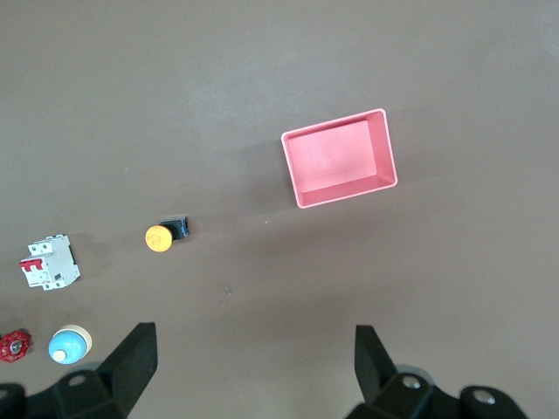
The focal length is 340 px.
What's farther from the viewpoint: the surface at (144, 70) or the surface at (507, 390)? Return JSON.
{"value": "surface at (507, 390)"}
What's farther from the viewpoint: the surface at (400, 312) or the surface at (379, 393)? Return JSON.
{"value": "surface at (400, 312)"}
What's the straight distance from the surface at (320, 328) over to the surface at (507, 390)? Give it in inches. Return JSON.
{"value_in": 14.9}
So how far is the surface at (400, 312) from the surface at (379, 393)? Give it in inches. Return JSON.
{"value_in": 21.1}
